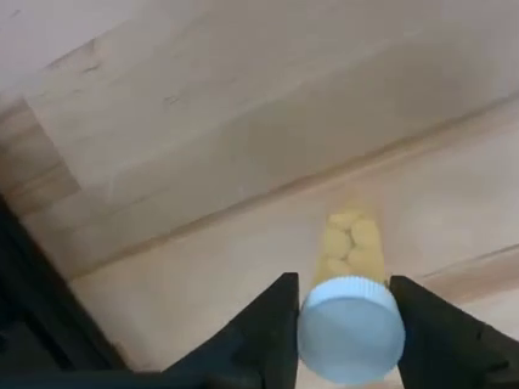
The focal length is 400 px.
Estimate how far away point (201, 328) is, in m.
0.19
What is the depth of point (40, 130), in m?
0.16
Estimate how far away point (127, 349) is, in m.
0.20
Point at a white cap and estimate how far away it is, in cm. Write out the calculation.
Location: (350, 323)
Opposite edges: (351, 276), (351, 383)
Apparent size = 383 - 276 = 107 px
Physical size: about 2.5 cm
Distance from the camera = focal length * physical size / apparent size = 400 * 2.5 / 107 = 9.3 cm
